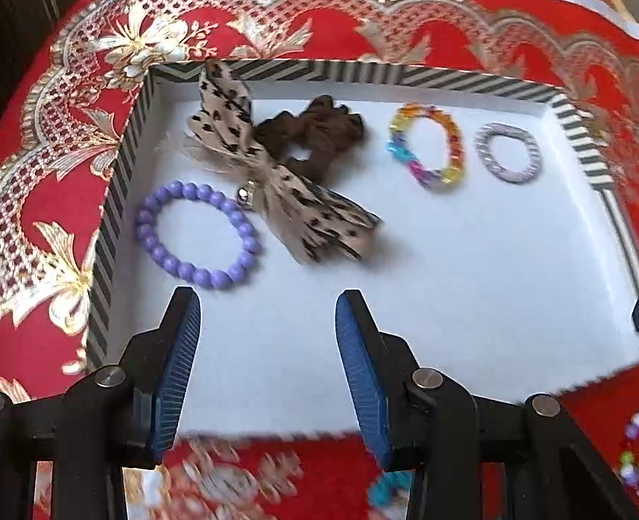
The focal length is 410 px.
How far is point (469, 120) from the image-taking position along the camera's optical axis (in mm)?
294

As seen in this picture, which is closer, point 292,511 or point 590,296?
point 292,511

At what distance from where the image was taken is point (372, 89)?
27.9 centimetres

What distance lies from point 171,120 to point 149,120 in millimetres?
18

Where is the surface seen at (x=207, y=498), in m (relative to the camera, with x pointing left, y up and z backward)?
(0.049, -0.118, -0.171)

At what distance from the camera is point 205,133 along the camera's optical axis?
23.3 cm

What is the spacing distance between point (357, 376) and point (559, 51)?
433mm

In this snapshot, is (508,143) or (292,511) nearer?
(292,511)

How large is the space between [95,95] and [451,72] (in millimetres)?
276

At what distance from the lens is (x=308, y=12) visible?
307 millimetres

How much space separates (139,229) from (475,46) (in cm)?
32.8

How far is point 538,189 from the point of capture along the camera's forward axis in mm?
276

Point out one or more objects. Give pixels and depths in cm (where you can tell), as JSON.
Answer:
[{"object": "blue bracelet", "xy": [388, 508]}, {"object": "silver bracelet", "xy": [509, 155]}, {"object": "rainbow chain bracelet", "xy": [428, 148]}, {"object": "brown scrunchie", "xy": [311, 138], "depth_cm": 24.3}, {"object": "leopard-print bow", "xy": [271, 181], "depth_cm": 22.8}, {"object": "purple bead bracelet", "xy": [196, 235]}]

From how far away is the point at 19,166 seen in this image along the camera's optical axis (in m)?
0.23

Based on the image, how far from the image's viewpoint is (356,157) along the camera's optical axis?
0.870 ft

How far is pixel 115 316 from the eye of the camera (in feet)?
0.61

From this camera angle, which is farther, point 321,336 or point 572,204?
point 572,204

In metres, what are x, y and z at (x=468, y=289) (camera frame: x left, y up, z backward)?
(-0.089, -0.019, -0.236)
